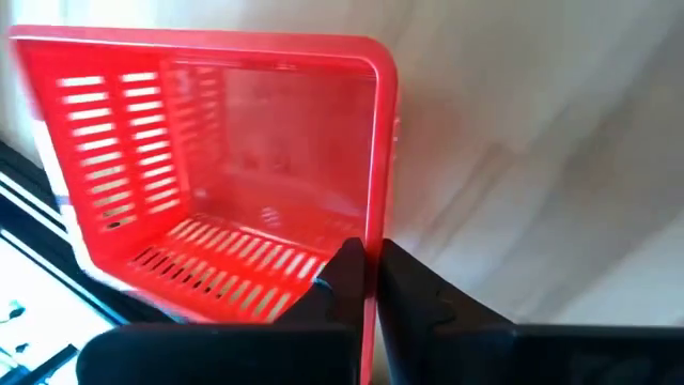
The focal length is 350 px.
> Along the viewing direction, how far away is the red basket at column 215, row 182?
about 7.3 in
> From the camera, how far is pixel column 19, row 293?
about 12.4 in
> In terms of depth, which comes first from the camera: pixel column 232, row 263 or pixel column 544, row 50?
pixel column 544, row 50
